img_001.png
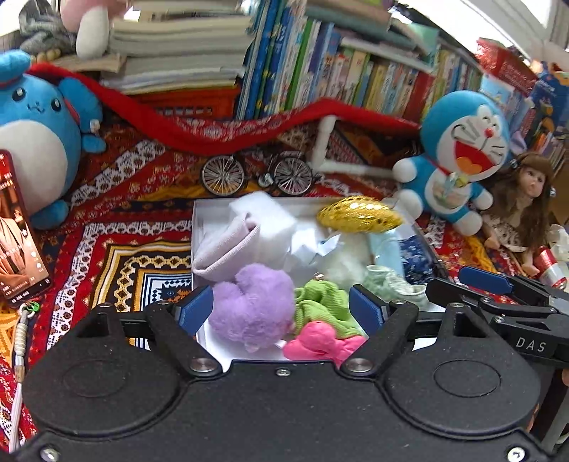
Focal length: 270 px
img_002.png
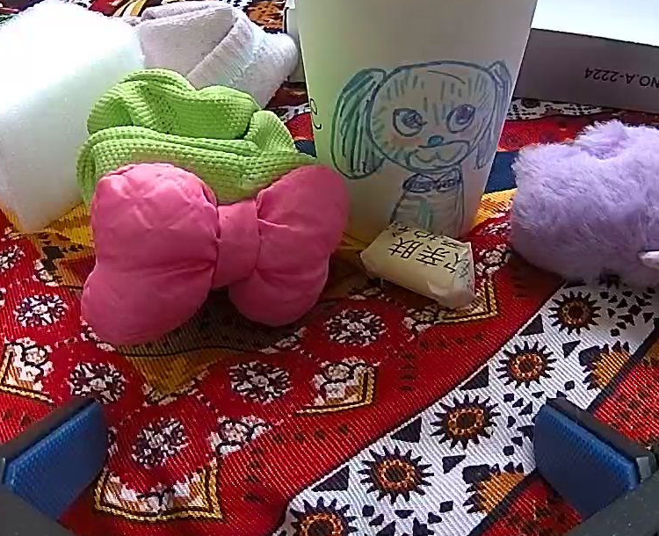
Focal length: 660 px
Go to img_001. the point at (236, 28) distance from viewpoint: 27.6 centimetres
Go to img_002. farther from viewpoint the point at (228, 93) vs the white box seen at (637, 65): the white box seen at (637, 65)
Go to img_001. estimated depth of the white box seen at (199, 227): 30.2 centimetres
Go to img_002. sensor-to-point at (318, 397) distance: 16.0 centimetres
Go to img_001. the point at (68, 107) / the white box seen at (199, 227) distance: 24.3 centimetres
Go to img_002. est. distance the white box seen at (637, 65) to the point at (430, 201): 14.1 centimetres
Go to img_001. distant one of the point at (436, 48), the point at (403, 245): the point at (436, 48)
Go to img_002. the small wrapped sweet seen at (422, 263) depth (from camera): 18.4 centimetres
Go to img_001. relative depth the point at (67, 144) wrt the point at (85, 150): -5.4 centimetres
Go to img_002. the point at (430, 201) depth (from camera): 19.4 centimetres
